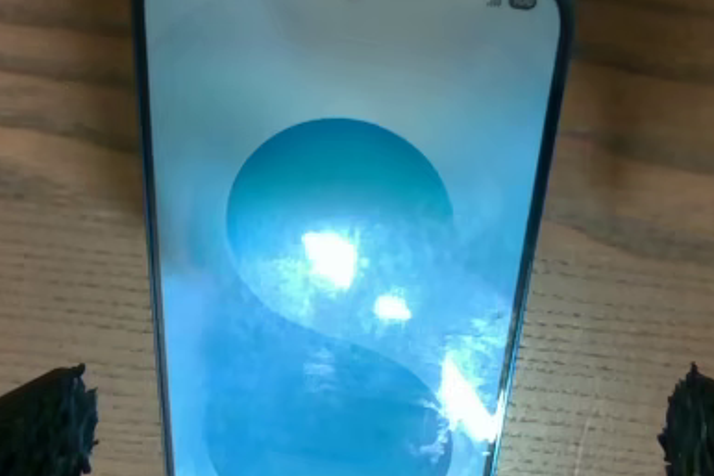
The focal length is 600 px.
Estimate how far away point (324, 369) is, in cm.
12.7
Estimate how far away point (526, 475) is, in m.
0.15
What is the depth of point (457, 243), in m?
0.12
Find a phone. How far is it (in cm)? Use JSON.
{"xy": [352, 73], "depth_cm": 10.5}
